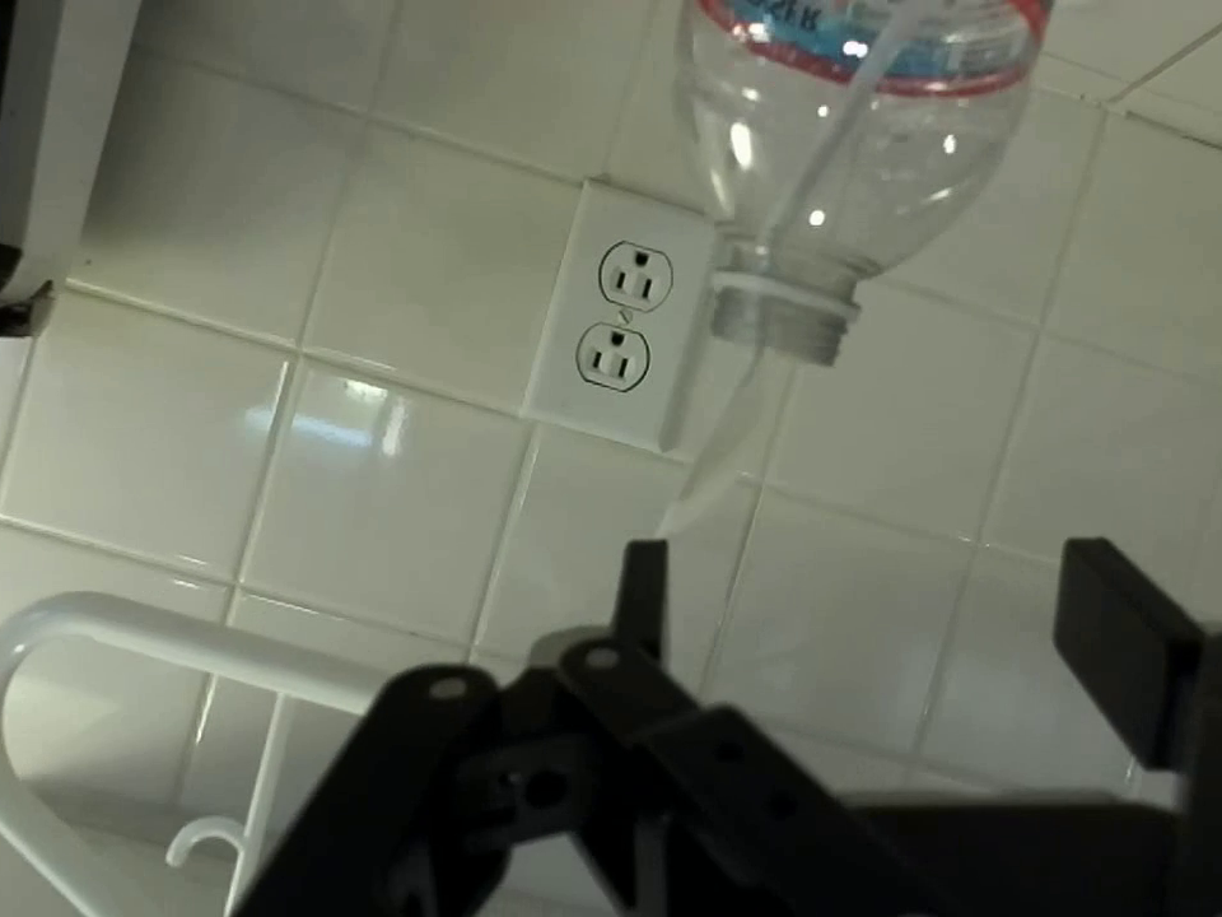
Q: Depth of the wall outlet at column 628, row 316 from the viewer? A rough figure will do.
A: Estimated at 43 centimeters.
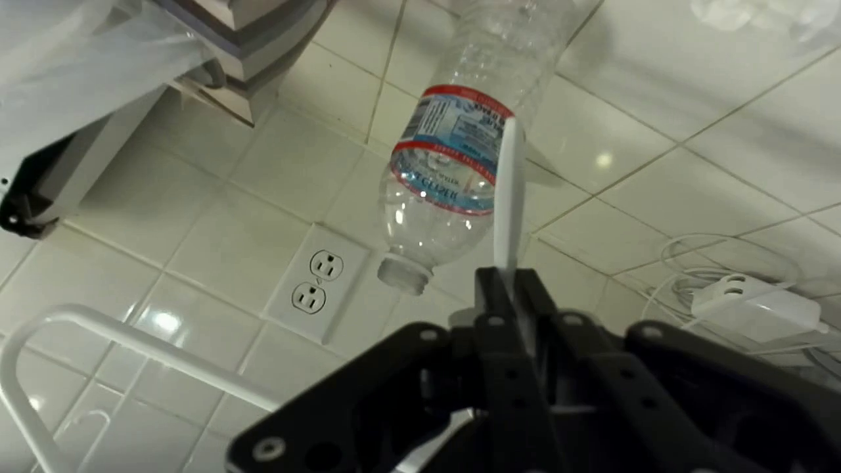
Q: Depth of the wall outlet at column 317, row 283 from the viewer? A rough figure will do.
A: Estimated at 50 centimeters.
